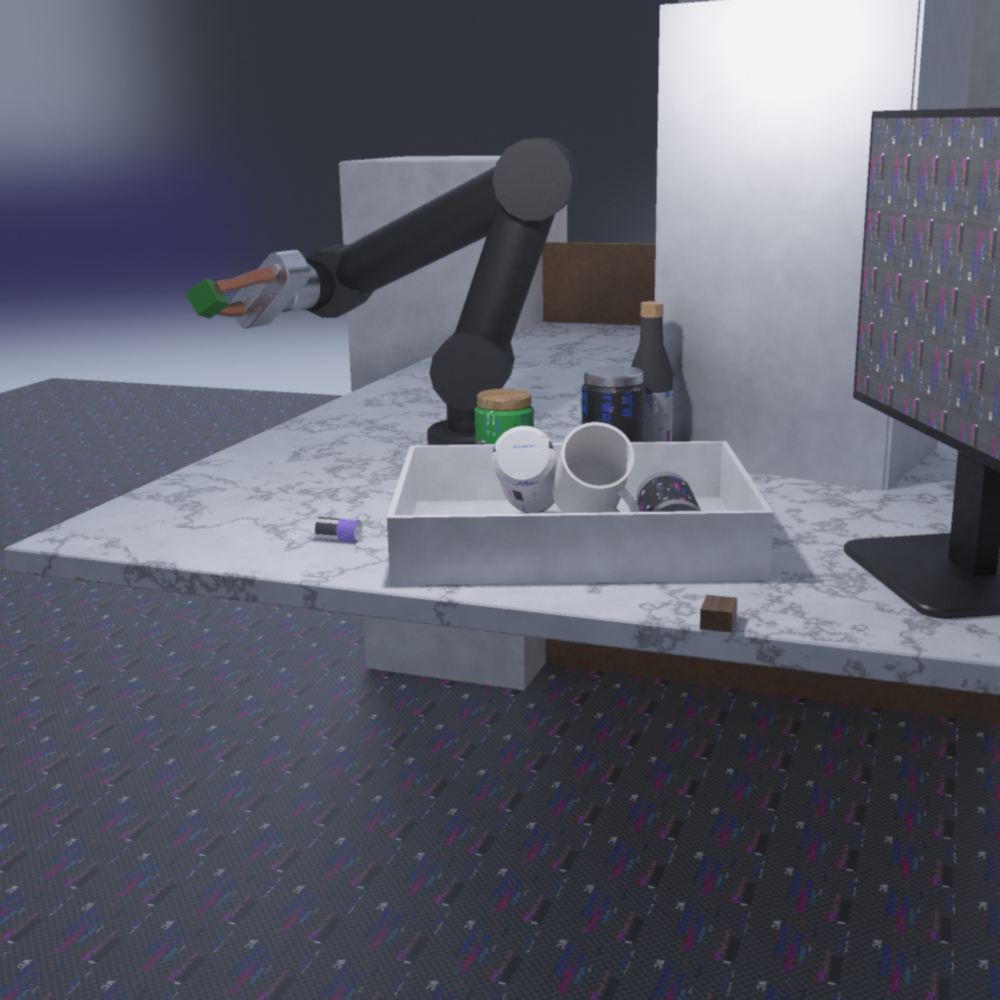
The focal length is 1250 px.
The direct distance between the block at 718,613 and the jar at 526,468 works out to 29 centimeters.
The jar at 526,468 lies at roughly 136 centimeters from the camera.
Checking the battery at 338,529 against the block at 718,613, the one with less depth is the block.
